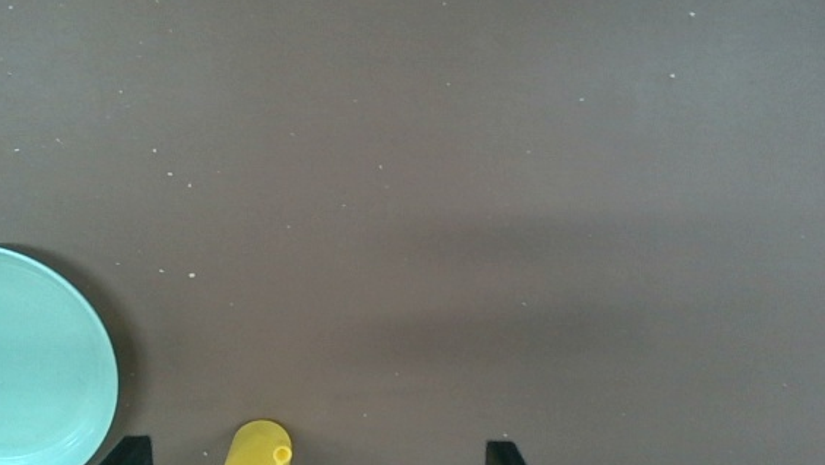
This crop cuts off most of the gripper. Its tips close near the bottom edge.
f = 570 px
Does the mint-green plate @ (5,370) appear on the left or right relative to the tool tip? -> The mint-green plate @ (5,370)? left.
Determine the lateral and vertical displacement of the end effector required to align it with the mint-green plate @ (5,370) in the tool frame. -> Shift 25.7 centimetres to the left and 6.5 centimetres down.
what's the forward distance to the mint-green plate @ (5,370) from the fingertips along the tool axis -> It's 25.7 centimetres.
